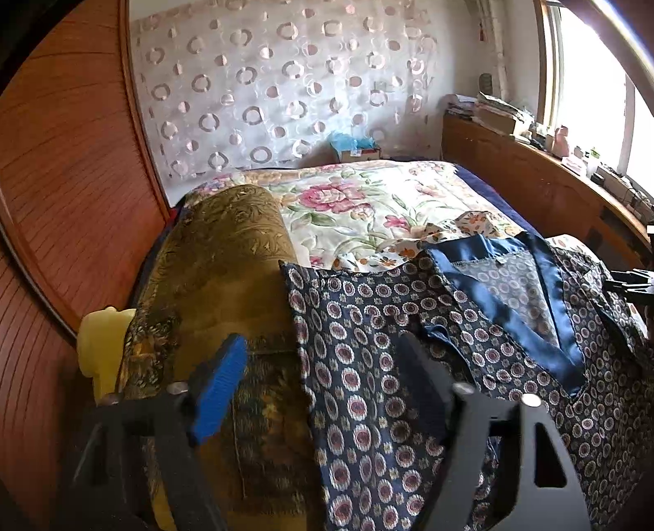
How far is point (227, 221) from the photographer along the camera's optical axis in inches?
8.62

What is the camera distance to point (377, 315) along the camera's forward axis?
21.8 centimetres

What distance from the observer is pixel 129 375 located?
14.9cm

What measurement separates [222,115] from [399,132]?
1368 millimetres

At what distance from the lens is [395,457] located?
0.13 metres

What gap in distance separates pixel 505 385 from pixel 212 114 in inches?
78.33

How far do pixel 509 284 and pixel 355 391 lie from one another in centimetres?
23.4

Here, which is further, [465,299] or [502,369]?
[465,299]

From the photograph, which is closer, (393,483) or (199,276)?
(393,483)

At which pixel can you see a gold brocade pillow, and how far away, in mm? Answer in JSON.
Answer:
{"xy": [218, 293], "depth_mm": 175}

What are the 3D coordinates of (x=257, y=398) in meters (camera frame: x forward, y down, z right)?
(0.115, 0.068, -0.036)

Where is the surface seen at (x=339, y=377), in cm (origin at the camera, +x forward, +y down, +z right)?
(14.4, 6.7, 0.8)

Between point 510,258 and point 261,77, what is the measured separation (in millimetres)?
1821

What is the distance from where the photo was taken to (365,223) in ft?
2.77

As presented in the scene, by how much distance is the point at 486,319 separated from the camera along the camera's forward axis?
21.3 centimetres

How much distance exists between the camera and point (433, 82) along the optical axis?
156.3cm

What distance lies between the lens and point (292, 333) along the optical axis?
0.14m

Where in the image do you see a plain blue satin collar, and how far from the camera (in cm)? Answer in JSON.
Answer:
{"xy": [511, 322], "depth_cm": 20.6}

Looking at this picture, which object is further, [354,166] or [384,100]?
[384,100]
